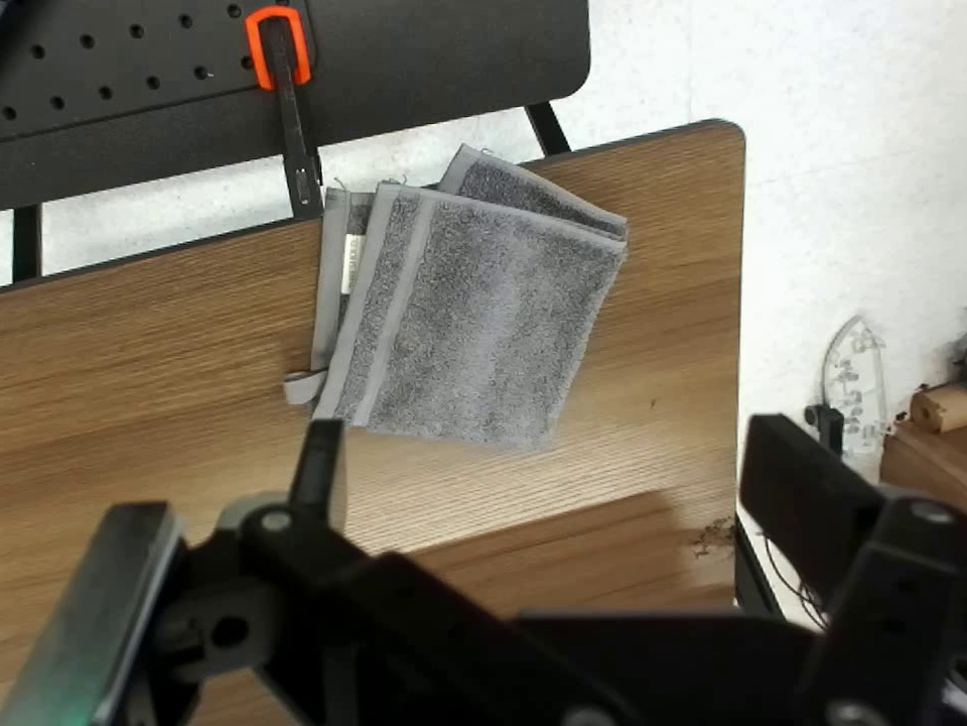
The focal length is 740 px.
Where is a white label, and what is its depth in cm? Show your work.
Location: (354, 245)
Edge pixels: (346, 293), (355, 235)
Apparent span = sqrt((355 - 346)^2 + (293 - 235)^2) = 59 px
Physical span: about 3.6 cm
Distance = focal length * physical span / apparent span = 740 * 3.6 / 59 = 45.2 cm
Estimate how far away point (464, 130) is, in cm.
108.1
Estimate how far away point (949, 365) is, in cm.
139.0
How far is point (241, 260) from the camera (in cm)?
46.1
